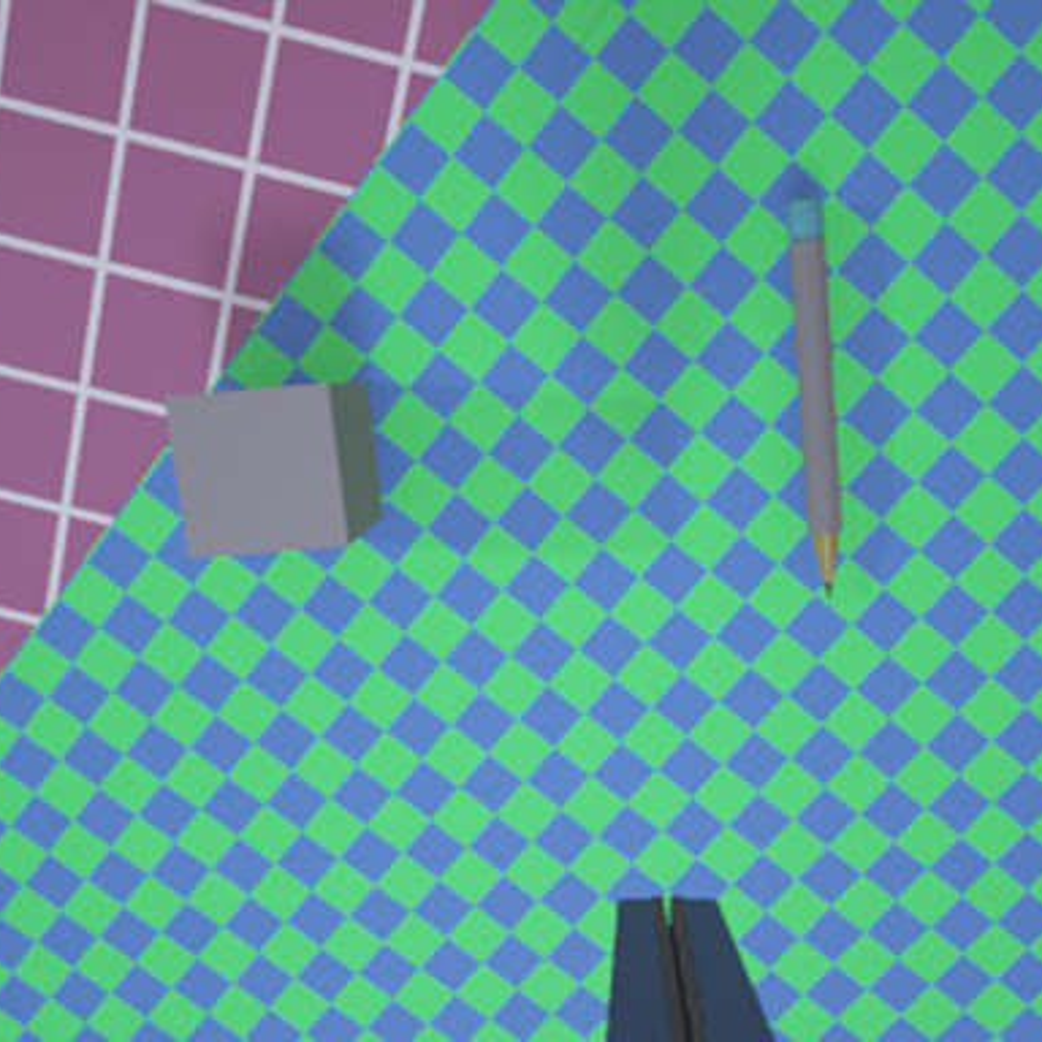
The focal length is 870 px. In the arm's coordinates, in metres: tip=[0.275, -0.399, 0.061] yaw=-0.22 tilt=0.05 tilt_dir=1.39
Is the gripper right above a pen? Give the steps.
Pen: pixel (815, 381)
Going straight down, the gripper lands at: (635, 722)
Gap right in the picture ≈ 0.042 m
Gap up in the picture ≈ 0.090 m
Picture right, in the arm's axes = (cos(yaw), sin(yaw)) = (cos(-0.22), sin(-0.22)) = (0.976, -0.218)
Picture up, in the arm's axes = (-sin(yaw), cos(yaw)) = (0.218, 0.976)
Move = gap right · picture right + gap up · picture up = 0.042 · (0.976, -0.218) + 0.090 · (0.218, 0.976) = (0.061, 0.079) m
Target = tip + move = (0.275, -0.399) + (0.061, 0.079) = (0.336, -0.320) m
Distance to move = √(0.061² + 0.079²) = 0.100 m
Lined up (within 0.02 m)? 0.100 ≥ 0.02, so no
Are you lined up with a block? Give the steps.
Block: pixel (275, 468)
Going straight down, the gripper lands at: (635, 722)
Gap right in the picture ≈ -0.080 m
Gap up in the picture ≈ 0.074 m
Picture right, in the arm's axes = (cos(yaw), sin(yaw)) = (cos(-0.22), sin(-0.22)) = (0.976, -0.218)
Picture up, in the arm's axes = (-sin(yaw), cos(yaw)) = (0.218, 0.976)
Move = gap right · picture right + gap up · picture up = -0.080 · (0.976, -0.218) + 0.074 · (0.218, 0.976) = (-0.062, 0.090) m
Target = tip + move = (0.275, -0.399) + (-0.062, 0.090) = (0.213, -0.309) m
Distance to move = √((-0.062)² + 0.090²) = 0.109 m
Lined up (within 0.02 m)? 0.109 ≥ 0.02, so no
